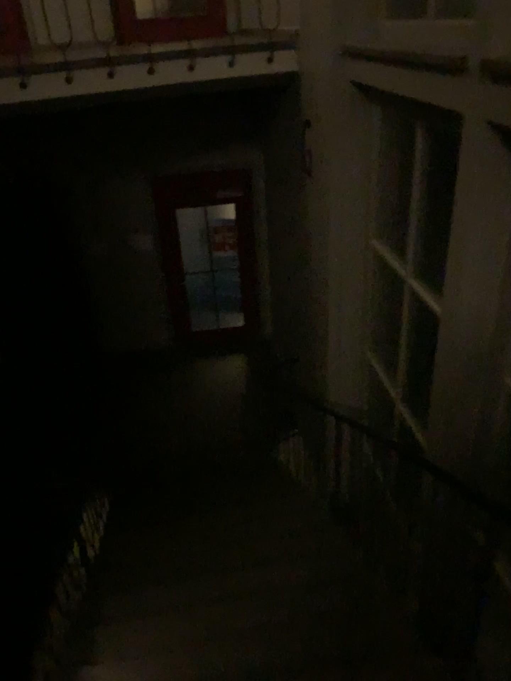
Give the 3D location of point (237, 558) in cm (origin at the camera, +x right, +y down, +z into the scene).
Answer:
(-10, 134, 335)

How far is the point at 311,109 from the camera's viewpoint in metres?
3.82

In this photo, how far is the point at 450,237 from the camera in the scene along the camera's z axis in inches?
83.3

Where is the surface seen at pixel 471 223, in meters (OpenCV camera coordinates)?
(0.78, -0.40, 2.04)

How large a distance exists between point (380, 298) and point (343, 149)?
98 centimetres

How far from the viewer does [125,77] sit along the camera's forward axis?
394cm

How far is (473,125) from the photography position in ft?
6.18

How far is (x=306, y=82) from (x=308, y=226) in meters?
1.04

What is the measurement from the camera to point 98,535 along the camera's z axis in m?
3.98

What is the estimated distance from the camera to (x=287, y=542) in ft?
11.4

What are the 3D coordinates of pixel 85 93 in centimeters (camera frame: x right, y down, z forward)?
(-118, -167, 394)

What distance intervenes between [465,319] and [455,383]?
1.04ft

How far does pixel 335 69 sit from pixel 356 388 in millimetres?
2239

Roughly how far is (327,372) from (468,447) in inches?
86.3

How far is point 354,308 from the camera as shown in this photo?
13.1ft

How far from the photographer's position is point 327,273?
13.8 feet

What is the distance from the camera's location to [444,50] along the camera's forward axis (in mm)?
2094

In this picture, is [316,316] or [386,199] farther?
[316,316]

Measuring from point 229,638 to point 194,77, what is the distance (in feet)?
11.8
